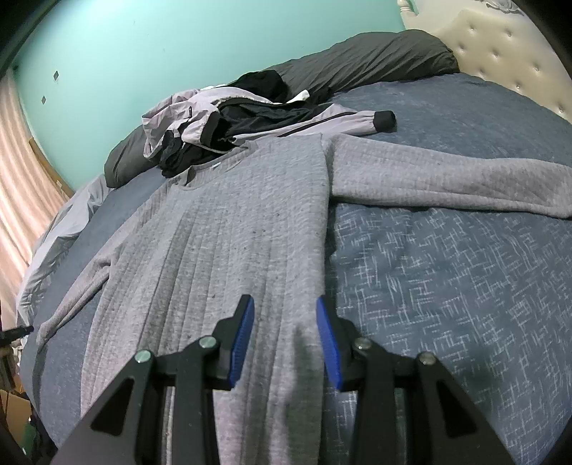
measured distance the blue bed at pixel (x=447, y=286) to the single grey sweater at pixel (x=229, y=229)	23.4 centimetres
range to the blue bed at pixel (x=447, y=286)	13.9 centimetres
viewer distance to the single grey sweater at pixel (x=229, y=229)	25.7 centimetres
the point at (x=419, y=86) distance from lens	46.5 centimetres
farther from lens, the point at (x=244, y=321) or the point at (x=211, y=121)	The point at (x=211, y=121)
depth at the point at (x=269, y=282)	19.0 centimetres
